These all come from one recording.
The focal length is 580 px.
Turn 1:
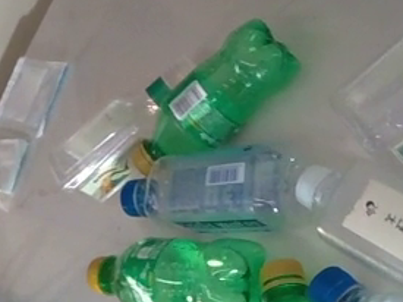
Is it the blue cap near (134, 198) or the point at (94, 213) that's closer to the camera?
the blue cap near (134, 198)

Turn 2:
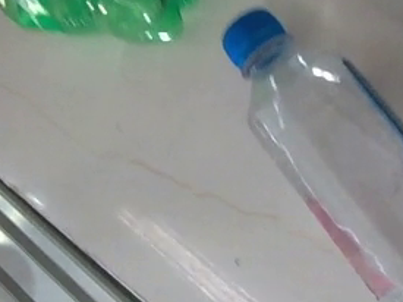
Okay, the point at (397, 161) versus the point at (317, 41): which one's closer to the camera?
the point at (397, 161)

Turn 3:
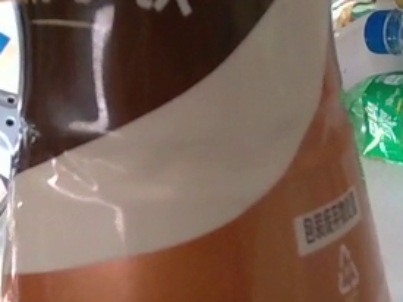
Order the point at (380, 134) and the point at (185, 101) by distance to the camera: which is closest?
the point at (185, 101)

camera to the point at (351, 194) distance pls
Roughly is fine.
~0.07 m

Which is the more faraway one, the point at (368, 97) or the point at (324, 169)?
the point at (368, 97)

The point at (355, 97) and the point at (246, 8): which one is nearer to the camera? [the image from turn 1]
the point at (355, 97)

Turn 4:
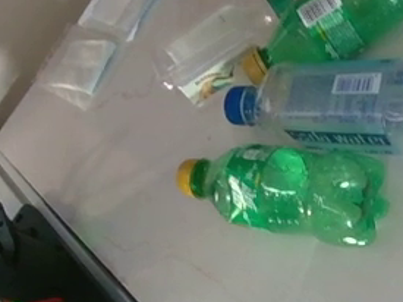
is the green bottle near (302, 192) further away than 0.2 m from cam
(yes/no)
yes

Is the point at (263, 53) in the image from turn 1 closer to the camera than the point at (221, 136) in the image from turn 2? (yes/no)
no

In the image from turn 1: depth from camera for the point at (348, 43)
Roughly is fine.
~0.46 m

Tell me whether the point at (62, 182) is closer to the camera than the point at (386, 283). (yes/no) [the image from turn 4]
no

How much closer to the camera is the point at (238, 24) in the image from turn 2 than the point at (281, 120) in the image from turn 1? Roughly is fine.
0.19 m

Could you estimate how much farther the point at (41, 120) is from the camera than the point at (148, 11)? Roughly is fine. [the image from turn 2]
~0.08 m

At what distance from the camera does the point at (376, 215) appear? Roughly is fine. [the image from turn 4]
~0.38 m

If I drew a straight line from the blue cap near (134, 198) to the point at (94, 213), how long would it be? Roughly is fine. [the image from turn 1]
~0.11 m

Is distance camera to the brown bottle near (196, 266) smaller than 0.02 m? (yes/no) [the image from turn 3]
no

